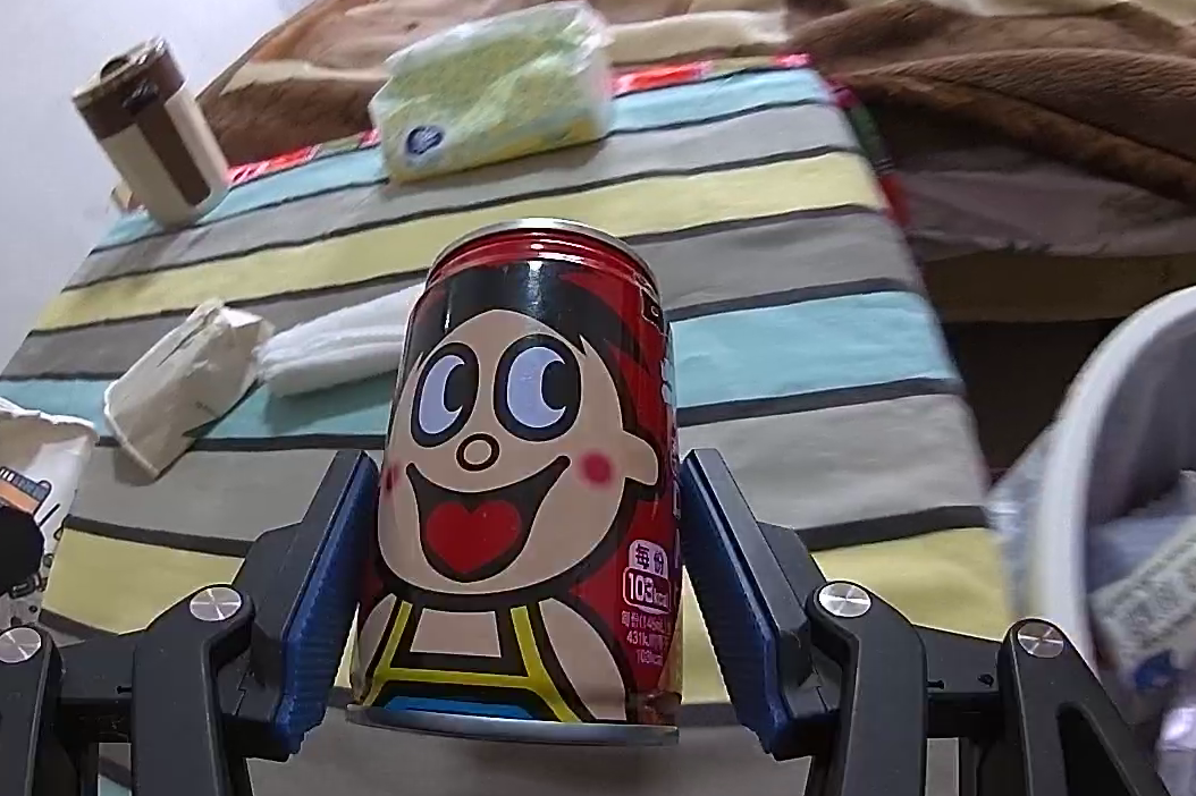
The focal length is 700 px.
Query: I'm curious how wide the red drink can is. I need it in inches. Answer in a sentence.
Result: I'd say 1.8 inches.
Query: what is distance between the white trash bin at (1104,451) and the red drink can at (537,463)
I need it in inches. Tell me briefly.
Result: 7.7 inches or so.
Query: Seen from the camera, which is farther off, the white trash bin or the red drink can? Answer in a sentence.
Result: The farther one is the white trash bin.
